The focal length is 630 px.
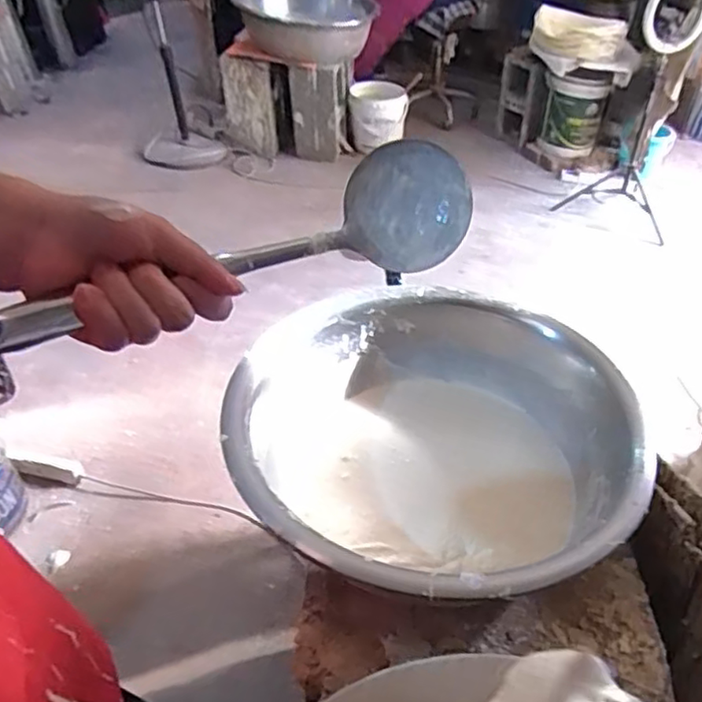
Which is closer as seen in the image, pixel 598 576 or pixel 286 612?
pixel 598 576

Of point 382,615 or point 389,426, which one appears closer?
point 382,615

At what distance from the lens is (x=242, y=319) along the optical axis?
2.163 metres

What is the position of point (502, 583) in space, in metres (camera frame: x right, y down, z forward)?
(0.145, 0.223, 0.572)

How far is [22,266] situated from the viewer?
367 mm

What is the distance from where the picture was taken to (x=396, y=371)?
3.292 feet

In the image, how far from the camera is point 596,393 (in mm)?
825

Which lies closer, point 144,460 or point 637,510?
point 637,510

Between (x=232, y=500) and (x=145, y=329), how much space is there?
4.283 ft

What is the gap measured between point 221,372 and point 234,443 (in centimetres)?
131.7

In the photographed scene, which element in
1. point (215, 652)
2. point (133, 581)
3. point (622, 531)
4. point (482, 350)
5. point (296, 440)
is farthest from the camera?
point (133, 581)

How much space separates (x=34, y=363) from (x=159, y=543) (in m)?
0.750

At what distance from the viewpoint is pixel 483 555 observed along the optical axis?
749 mm

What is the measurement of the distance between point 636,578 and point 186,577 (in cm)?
106.9

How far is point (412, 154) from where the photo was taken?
0.502 metres

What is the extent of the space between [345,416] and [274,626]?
66.7cm

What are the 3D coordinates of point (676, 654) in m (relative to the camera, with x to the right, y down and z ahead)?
(0.457, 0.425, 0.791)

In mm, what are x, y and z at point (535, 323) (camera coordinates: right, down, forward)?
(272, -39, 916)

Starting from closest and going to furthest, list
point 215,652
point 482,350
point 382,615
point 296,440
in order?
1. point 382,615
2. point 296,440
3. point 482,350
4. point 215,652

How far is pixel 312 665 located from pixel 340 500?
0.702 feet

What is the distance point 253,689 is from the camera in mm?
1229

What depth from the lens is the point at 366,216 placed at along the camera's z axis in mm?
511

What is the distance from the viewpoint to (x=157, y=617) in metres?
1.392
